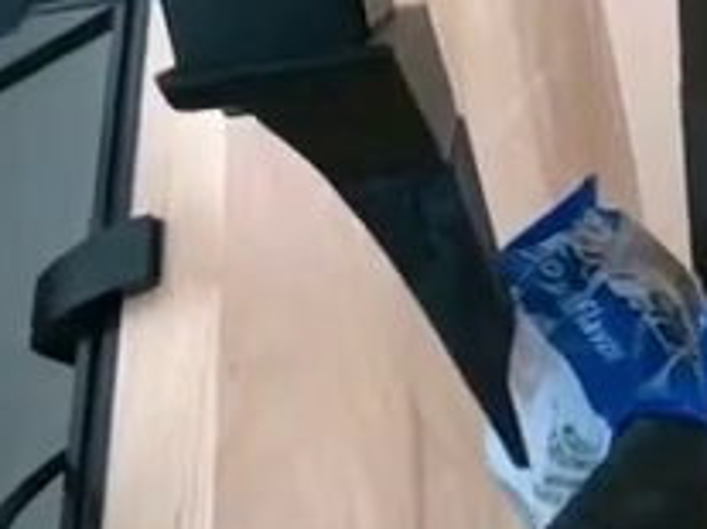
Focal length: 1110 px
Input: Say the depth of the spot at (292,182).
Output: Roughly 35.6 centimetres.
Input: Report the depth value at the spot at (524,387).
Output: Roughly 15.9 centimetres from the viewpoint.
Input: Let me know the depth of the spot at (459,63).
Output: 32.8 centimetres or so.
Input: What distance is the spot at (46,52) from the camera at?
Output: Estimated at 234.6 centimetres.
